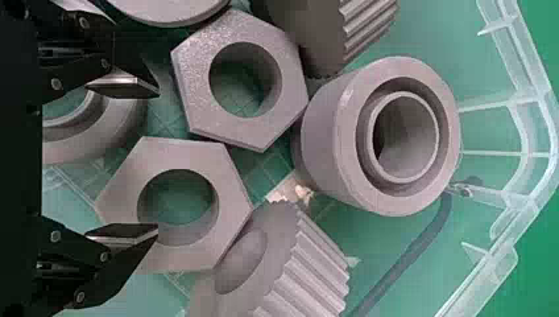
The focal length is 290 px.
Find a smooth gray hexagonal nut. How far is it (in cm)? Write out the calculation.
Pixel: (239, 38)
Endpoints: (181, 95), (301, 67)
Apparent span = sqrt((301 - 181)^2 + (95 - 67)^2) = 123 px
Physical span: about 8.3 cm
Depth = focal length * physical span / apparent span = 290 * 8.3 / 123 = 19.6 cm
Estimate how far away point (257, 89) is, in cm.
24.7
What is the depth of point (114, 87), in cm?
12.9
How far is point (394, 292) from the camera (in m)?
0.173
